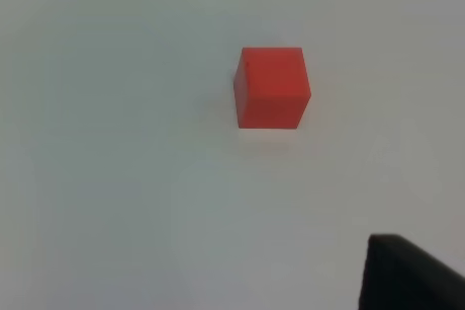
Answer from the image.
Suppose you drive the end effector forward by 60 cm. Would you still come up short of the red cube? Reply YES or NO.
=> NO
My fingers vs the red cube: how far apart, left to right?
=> right 7.6 cm
